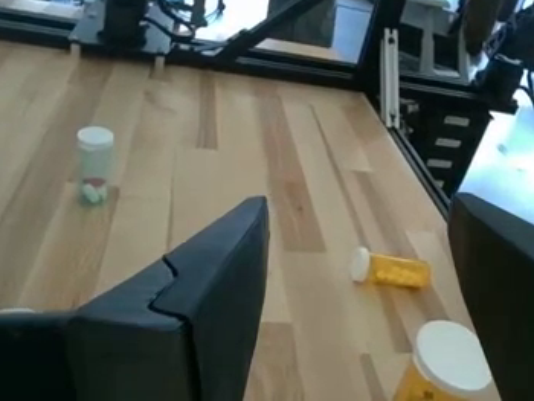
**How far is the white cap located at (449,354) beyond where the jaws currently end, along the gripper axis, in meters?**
0.122 m

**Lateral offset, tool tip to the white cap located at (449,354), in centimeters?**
6.6 cm to the right

